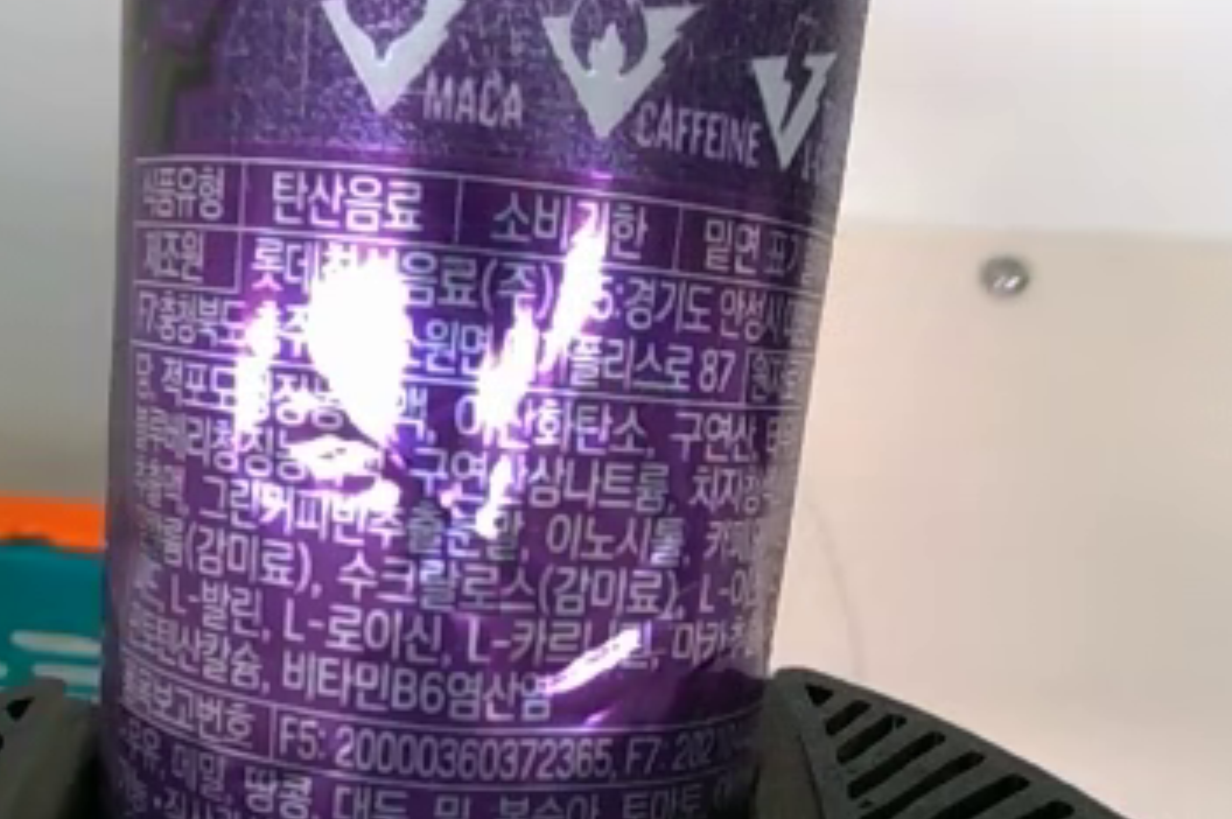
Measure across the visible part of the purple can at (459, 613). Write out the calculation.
Physical size ≈ 5.1 cm
Opposite edges: (108, 601), (772, 624)
Apparent size = √((772 − 108)² + (624 − 601)²) = 664 px
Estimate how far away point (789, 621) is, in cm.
36.9
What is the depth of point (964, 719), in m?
0.36
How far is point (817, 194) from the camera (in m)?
0.10
